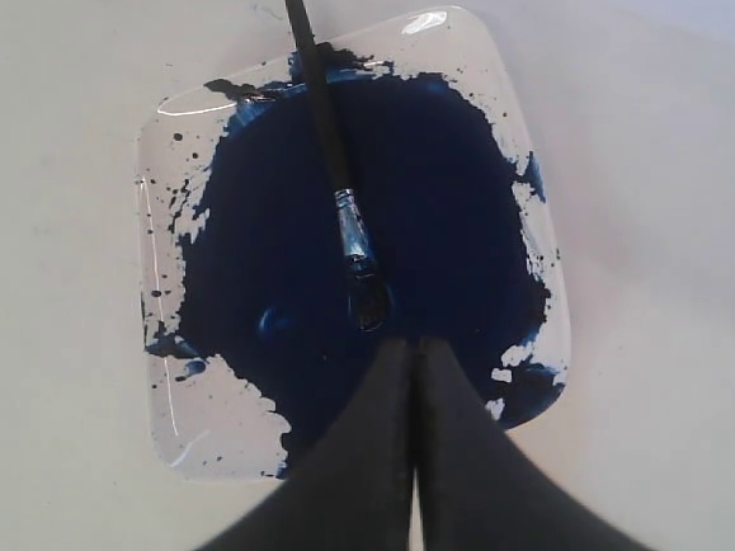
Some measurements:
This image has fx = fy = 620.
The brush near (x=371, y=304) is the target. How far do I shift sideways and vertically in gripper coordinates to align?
left 0.020m, down 0.088m
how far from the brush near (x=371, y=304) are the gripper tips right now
0.216m
